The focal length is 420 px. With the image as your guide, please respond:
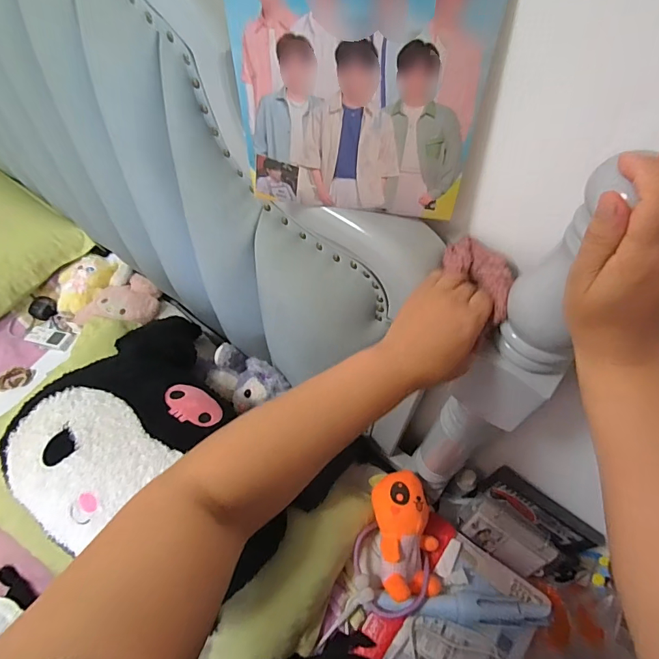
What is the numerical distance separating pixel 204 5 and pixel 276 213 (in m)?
0.228

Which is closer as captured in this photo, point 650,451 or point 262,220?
point 650,451

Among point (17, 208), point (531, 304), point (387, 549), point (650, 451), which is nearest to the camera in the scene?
point (650, 451)

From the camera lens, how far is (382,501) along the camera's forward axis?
750mm

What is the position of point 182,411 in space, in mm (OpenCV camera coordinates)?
(-235, 131, 670)

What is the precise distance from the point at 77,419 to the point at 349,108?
576 mm

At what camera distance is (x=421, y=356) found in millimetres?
363

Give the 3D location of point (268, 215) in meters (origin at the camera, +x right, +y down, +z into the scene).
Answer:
(-0.081, -0.153, 0.562)

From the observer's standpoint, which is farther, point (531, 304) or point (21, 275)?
point (21, 275)

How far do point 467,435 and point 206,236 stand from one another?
48.3cm

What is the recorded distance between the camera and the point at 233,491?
1.003ft

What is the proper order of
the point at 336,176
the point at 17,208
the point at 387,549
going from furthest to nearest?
the point at 17,208, the point at 387,549, the point at 336,176

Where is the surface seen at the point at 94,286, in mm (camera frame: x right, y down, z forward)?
(-609, -112, 1088)

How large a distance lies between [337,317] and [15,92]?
0.654 metres

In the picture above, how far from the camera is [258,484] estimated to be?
31.5cm

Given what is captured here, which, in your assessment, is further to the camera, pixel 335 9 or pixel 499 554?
pixel 499 554

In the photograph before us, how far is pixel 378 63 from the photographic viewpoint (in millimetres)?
330

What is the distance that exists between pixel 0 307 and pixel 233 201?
0.857m

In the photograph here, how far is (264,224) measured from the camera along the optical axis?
571 millimetres

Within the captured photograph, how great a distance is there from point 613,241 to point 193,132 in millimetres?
486

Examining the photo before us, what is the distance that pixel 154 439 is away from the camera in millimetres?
623

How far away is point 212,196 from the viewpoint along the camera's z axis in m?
0.584

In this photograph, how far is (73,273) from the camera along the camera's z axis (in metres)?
1.115
